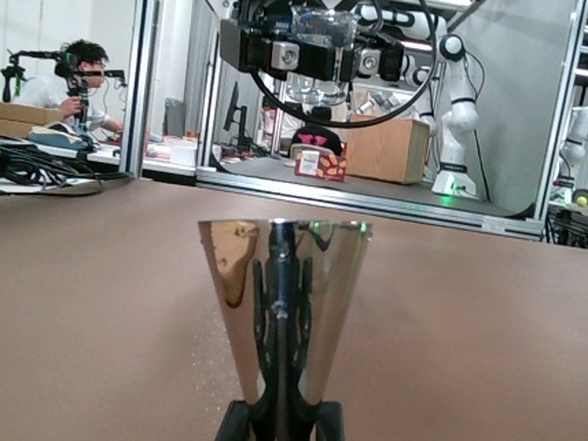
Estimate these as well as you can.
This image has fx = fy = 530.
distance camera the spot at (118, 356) 0.322 m
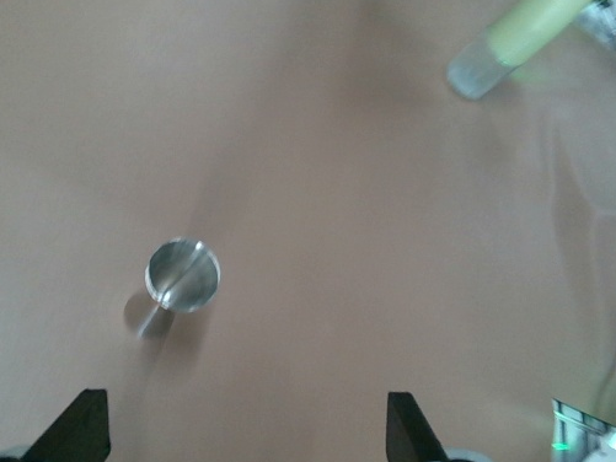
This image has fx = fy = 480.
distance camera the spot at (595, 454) 0.553 m
